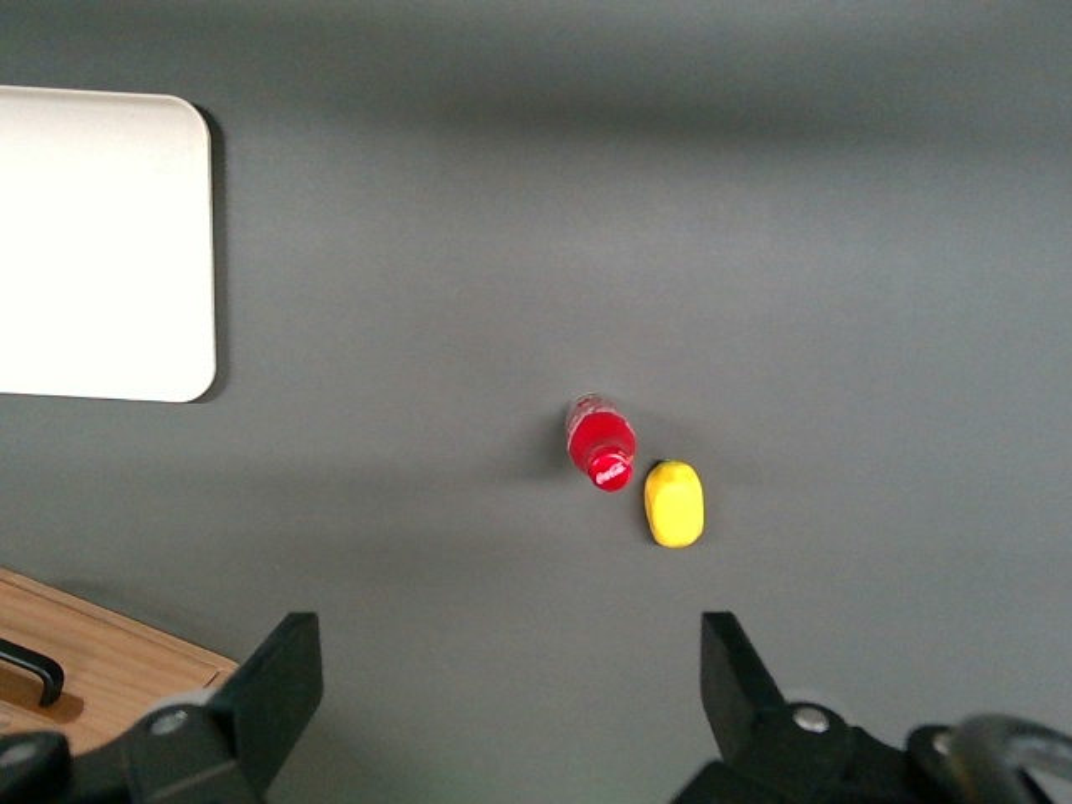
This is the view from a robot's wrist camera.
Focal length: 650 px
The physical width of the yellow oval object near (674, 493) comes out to 5.0 cm.
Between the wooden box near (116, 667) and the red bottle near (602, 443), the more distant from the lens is the wooden box.
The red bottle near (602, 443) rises 18.5 cm from the table.
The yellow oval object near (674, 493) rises 4.4 cm from the table.
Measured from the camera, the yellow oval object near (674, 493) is 56.3 cm away.
